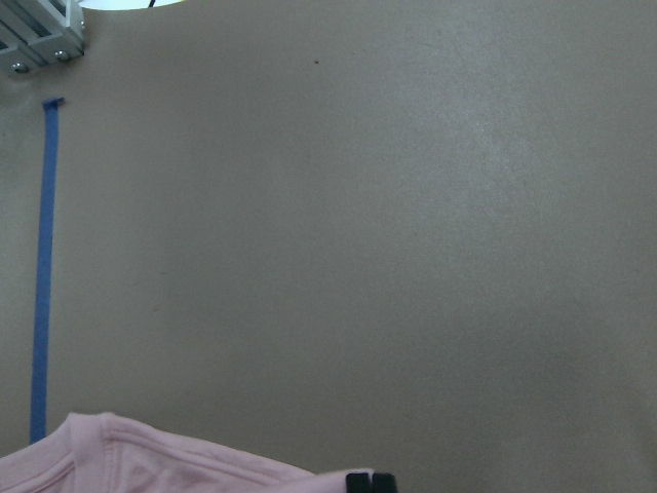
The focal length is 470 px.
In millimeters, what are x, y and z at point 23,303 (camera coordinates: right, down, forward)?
(-187, 36, 289)

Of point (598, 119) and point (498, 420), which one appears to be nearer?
point (498, 420)

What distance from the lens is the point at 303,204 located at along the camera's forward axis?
27.2 cm

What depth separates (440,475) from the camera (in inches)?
8.63

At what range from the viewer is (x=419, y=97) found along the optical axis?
27.8cm

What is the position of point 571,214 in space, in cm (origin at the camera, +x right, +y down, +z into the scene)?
(12.3, -1.6, 24.2)

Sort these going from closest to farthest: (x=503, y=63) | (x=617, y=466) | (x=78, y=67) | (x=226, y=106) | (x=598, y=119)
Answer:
1. (x=617, y=466)
2. (x=598, y=119)
3. (x=503, y=63)
4. (x=226, y=106)
5. (x=78, y=67)

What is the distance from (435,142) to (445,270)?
0.07m

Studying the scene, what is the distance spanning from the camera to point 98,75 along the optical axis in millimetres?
329

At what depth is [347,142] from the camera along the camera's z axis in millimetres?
278

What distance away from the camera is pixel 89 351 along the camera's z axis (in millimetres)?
271

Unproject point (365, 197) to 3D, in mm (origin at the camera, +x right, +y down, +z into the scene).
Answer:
(20, -27, 266)

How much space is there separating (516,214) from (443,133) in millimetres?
61

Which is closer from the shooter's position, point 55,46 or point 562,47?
point 562,47

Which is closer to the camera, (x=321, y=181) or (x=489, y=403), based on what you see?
(x=489, y=403)

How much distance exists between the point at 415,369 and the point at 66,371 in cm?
19.6

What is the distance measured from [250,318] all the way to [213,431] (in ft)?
0.20

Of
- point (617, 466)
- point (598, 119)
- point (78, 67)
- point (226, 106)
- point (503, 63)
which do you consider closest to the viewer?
point (617, 466)

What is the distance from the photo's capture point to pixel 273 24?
12.35 inches

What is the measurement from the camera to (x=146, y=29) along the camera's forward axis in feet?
1.09

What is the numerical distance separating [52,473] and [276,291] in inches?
6.09

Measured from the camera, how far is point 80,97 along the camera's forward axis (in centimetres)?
32.7

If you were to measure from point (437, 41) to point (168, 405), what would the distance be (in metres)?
0.26
